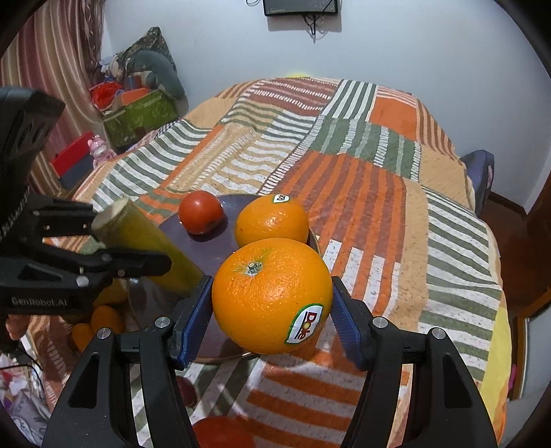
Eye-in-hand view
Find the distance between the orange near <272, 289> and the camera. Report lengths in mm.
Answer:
83 mm
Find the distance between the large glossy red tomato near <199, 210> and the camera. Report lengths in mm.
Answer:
212 mm
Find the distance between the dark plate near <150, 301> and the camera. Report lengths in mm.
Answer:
168 mm
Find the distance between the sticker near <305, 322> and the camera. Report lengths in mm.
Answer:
82 mm
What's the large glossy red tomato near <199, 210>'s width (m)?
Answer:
0.047 m
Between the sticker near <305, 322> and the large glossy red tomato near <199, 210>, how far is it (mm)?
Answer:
166 mm
